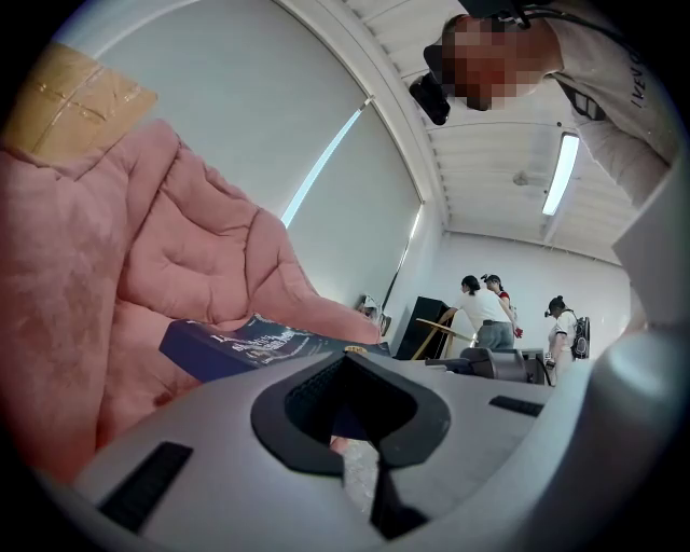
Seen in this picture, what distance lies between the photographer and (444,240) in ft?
9.30

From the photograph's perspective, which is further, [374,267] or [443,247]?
[443,247]

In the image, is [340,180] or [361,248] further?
[361,248]

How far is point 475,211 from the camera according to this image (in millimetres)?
2272

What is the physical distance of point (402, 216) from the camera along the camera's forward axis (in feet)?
6.45

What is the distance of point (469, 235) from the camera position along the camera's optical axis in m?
2.59

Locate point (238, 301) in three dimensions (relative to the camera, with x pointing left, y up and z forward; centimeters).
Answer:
(29.2, -8.3, 41.1)

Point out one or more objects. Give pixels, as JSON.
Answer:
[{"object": "book", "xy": [232, 347]}]

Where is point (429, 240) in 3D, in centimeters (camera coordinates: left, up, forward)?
(-134.0, 48.1, 231.3)

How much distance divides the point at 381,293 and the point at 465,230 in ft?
7.29

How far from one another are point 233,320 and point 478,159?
2789 millimetres

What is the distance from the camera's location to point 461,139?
1367 millimetres

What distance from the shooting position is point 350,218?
1.31m

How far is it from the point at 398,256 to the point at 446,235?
1.60 m

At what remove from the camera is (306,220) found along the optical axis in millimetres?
1019

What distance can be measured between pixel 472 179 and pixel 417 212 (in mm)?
977

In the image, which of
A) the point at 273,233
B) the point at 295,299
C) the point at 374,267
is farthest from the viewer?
the point at 374,267

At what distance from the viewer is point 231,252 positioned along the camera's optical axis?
453mm
